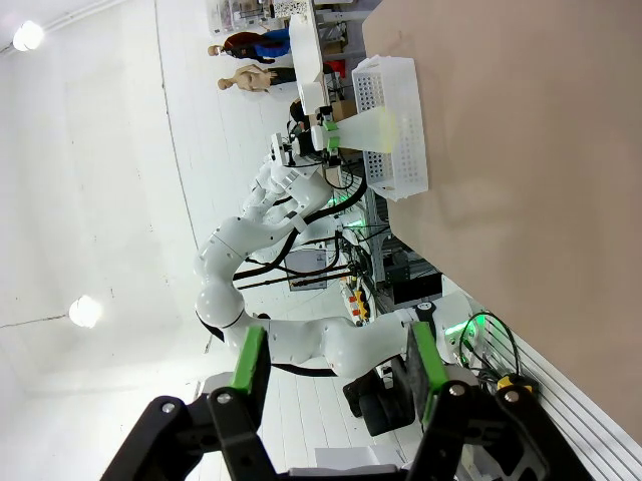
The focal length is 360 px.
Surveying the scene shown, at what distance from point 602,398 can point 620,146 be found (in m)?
0.27

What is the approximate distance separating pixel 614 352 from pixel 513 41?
1.209ft

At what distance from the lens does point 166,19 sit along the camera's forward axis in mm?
3281

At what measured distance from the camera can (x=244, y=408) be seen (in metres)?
0.10

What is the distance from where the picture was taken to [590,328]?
0.32 metres

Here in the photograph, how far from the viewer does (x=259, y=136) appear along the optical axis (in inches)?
157.65

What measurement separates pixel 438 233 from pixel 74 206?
4444mm

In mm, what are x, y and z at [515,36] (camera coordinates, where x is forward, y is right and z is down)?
(337, 225, -250)

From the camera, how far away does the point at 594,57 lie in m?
0.24

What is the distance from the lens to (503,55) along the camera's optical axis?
37.2 cm

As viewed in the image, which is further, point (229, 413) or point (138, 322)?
point (138, 322)

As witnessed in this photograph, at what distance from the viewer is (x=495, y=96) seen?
41.8cm

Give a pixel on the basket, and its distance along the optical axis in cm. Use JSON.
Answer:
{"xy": [401, 119], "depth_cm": 65.4}

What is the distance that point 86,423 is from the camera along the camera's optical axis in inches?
114.90

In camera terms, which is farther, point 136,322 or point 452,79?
point 136,322

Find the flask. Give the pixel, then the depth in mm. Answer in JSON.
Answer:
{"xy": [372, 127], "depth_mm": 705}

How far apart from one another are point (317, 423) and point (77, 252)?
138.23 inches

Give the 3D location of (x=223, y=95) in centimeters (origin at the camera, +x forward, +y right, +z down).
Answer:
(375.2, -113.9, -171.8)

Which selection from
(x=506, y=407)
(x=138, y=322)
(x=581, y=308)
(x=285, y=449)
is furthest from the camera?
(x=138, y=322)
